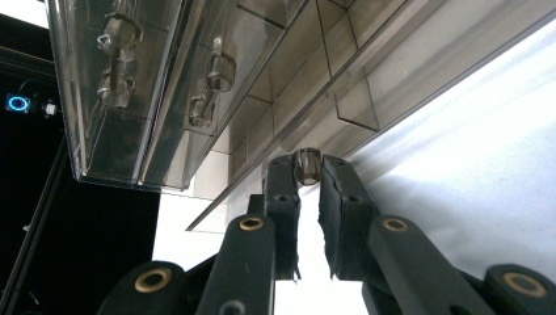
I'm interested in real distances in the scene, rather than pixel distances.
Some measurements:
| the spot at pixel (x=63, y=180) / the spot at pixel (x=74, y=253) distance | 297 mm |
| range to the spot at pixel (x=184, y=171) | 178 mm |
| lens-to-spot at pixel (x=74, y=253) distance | 1017 mm |
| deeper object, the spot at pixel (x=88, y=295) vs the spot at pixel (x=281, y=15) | The spot at pixel (x=88, y=295) |
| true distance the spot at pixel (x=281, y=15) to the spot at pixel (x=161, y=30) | 38 mm |
